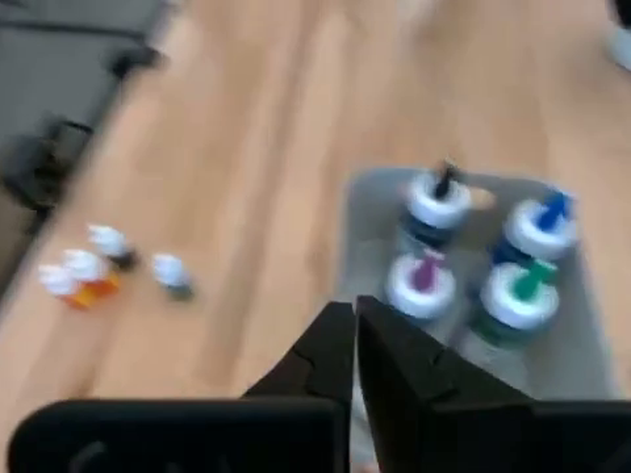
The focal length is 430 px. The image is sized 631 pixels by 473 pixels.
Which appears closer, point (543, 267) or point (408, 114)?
point (543, 267)

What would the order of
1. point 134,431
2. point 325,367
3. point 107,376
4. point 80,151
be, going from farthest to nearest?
point 80,151, point 107,376, point 325,367, point 134,431

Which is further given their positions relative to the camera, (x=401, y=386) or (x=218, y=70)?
(x=218, y=70)

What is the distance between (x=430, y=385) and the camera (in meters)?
0.062

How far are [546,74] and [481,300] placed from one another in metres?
0.328

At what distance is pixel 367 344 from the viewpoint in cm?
8.9

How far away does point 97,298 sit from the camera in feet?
1.020

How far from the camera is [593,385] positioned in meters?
0.208

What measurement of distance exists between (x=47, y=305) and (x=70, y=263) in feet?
0.172

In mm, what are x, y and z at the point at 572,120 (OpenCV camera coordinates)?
(241, -109, 398)

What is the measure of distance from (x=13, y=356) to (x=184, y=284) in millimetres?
126

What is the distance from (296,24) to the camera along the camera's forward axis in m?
0.497

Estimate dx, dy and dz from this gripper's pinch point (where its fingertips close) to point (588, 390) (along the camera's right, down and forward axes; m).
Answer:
(0.127, 0.058, 0.102)

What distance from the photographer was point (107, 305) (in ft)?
1.011

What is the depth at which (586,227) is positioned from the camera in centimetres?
33.4

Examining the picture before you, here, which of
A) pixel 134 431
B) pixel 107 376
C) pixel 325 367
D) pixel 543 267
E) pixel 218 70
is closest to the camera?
pixel 134 431

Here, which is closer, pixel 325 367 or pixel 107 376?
pixel 325 367

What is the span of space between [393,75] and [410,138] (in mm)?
92

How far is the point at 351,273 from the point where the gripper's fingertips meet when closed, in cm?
20.7

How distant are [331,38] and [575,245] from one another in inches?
14.08

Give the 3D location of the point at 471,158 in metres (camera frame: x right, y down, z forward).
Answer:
(0.137, -0.069, 0.376)

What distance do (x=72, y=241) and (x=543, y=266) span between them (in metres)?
0.333

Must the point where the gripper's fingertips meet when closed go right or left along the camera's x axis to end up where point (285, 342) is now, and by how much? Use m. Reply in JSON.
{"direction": "left", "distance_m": 0.030}

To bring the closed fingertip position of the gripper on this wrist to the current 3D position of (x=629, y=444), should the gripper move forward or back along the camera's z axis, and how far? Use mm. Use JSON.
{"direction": "back", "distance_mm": 73}

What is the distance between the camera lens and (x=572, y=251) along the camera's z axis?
0.767 feet

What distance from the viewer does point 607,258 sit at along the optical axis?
31.8 centimetres

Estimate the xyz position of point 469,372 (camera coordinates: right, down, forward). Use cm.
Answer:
(2.4, 2.1, 6.6)
